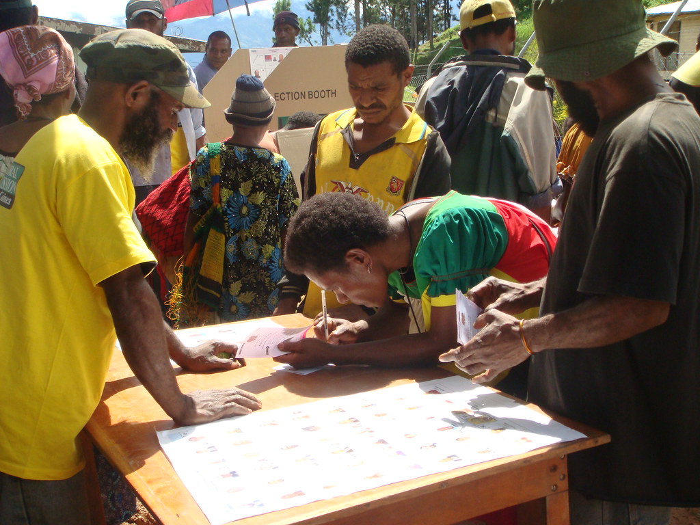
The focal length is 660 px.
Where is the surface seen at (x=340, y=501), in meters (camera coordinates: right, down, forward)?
(-0.02, 0.46, 1.28)

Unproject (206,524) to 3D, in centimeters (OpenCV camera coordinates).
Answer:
(-27, 49, 123)

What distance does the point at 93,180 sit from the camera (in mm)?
1533

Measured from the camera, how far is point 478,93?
3.49 meters

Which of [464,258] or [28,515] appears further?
[464,258]

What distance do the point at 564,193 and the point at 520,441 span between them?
7.30 ft

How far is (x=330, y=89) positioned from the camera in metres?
5.62

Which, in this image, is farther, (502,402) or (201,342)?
(201,342)

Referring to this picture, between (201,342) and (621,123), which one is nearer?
(621,123)

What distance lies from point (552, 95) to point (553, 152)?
2.77 ft

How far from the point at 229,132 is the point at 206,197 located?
227 cm

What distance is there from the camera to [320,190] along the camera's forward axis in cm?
300

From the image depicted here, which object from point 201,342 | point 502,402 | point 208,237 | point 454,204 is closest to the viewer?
point 502,402

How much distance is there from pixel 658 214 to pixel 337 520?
0.88 meters

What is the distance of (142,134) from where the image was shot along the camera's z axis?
1891mm

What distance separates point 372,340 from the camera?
2.47 metres

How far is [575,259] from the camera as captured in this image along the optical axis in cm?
154

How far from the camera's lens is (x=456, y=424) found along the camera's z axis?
163 cm

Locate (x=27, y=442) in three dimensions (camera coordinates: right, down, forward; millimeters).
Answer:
(-777, 434, 1601)

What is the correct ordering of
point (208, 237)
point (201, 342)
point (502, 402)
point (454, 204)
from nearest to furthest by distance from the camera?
point (502, 402) → point (454, 204) → point (201, 342) → point (208, 237)

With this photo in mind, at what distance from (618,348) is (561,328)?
0.50 feet

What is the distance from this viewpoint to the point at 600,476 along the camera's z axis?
1.56 meters

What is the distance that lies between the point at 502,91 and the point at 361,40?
0.88m
